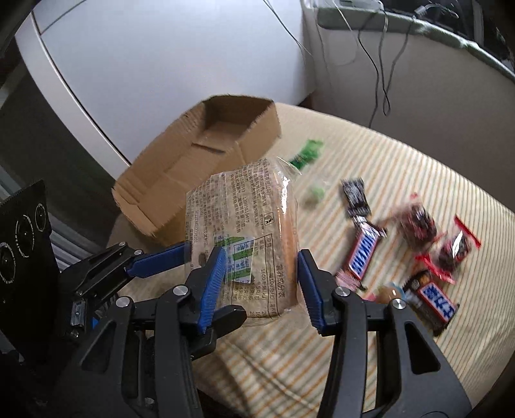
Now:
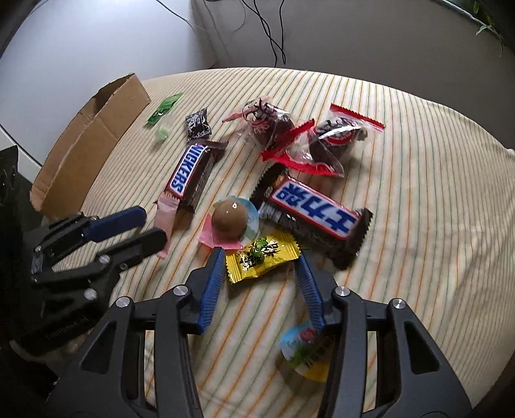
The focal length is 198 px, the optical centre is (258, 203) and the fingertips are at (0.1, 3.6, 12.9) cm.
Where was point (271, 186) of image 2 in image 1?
[417, 280]
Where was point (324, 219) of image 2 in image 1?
[442, 310]
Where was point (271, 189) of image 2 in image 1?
[418, 283]
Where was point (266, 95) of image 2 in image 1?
[408, 183]
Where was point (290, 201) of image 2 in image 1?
[429, 296]
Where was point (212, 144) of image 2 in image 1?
[376, 229]
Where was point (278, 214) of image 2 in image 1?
[420, 303]
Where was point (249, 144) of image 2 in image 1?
[400, 235]
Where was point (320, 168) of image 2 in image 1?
[446, 274]
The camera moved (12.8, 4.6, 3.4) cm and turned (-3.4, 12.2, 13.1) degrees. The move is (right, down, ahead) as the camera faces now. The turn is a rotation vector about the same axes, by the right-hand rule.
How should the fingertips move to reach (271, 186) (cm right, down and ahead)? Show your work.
Match in image 1: (417, 280)
Lens distortion: too large to triangulate
Estimated depth: about 13.8 cm
Right of the camera = (x - centre x) * depth / focal length = (271 - 258) * 13.8 / 198 = 0.9 cm
Down from the camera = (y - centre y) * depth / focal length = (186 - 203) * 13.8 / 198 = -1.2 cm
From the fingertips = (right, down, depth) - fingertips = (0.9, -1.2, 13.8) - (0.1, 3.6, 12.9) = (0.8, -4.8, 0.9) cm
If I closed now, would that point be between the fingertips? no
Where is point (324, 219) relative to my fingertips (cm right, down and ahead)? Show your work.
Match in image 1: (442, 310)
Lens distortion: too large to triangulate
Estimated depth: about 11.1 cm
Right of the camera = (x - centre x) * depth / focal length = (324 - 258) * 11.1 / 198 = 3.7 cm
Down from the camera = (y - centre y) * depth / focal length = (219 - 203) * 11.1 / 198 = 0.9 cm
From the fingertips = (right, down, depth) - fingertips = (3.7, 0.9, 11.1) - (0.1, 3.6, 12.9) = (3.6, -2.7, -1.8) cm
If I closed now, would that point be between the fingertips? no
